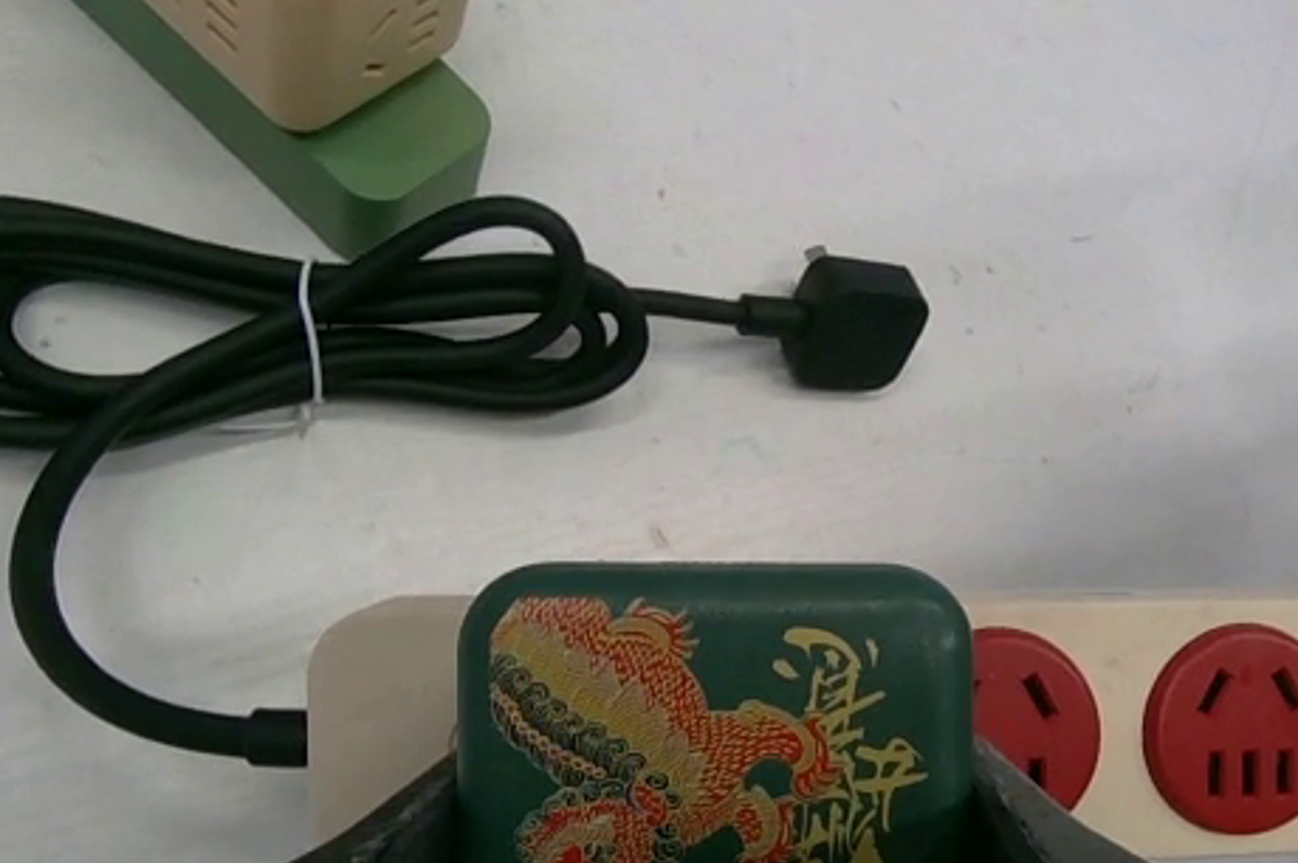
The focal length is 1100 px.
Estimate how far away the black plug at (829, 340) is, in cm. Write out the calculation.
True size ≈ 3.7 cm
Endpoints: (822, 388), (843, 257)
Apparent size = √((843 - 822)² + (388 - 257)²) = 133 px
Distance from the camera = focal length × true size / apparent size = 1100 × 3.7 / 133 = 30.6 cm
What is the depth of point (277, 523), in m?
0.250
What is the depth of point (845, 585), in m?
0.117
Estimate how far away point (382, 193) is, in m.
0.253
